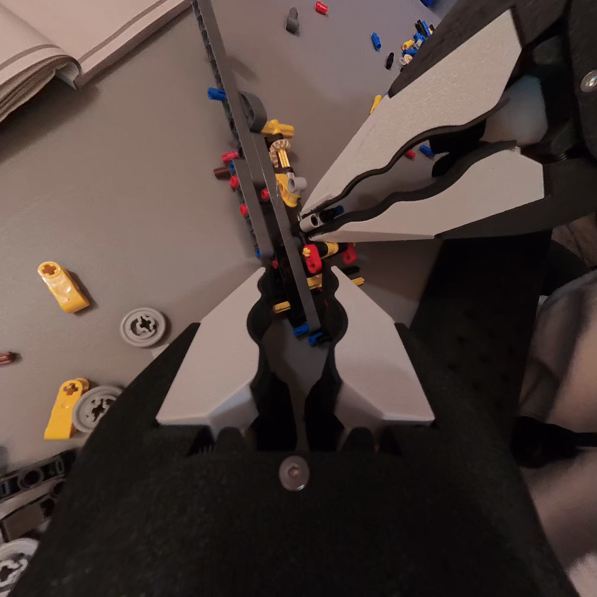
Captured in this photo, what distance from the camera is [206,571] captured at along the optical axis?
3.8 cm

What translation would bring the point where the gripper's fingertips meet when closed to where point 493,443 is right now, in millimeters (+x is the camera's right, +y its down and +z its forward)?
(45, 48, -94)

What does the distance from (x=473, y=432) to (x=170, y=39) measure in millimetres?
254

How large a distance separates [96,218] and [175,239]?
0.121ft

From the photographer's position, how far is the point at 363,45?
229 mm

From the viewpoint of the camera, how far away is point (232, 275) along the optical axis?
0.14 metres

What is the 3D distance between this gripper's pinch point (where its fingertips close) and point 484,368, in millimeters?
147

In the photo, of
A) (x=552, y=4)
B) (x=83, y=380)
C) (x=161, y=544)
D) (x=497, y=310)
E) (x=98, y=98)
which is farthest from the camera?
(x=497, y=310)

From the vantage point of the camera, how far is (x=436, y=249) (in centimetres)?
21.2

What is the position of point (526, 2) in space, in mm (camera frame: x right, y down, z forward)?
(74, -96, 81)

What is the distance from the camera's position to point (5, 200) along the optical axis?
11.3cm

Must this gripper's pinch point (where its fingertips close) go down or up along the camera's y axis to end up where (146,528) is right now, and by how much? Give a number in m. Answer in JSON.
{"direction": "down", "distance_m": 0.054}

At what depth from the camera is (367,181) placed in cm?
19.8

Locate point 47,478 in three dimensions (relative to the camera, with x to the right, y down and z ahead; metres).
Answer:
(-0.096, 0.069, 0.096)

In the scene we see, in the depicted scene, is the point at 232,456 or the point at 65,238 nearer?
the point at 232,456

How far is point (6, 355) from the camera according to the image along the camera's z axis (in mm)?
100

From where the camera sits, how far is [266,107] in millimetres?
177

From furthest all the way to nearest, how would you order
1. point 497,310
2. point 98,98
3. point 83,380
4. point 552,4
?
1. point 497,310
2. point 98,98
3. point 83,380
4. point 552,4

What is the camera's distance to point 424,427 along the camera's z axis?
62 mm

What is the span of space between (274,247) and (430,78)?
95 mm

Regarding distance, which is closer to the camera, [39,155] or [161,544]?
[161,544]

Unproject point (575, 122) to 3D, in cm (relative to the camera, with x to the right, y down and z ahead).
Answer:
(9.9, -6.3, 9.0)

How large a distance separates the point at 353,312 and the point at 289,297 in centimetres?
4.8

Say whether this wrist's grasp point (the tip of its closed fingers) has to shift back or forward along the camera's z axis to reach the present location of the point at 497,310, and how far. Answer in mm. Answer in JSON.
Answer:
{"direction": "forward", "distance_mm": 41}

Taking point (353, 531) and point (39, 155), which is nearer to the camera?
point (353, 531)

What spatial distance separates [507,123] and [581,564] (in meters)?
0.21
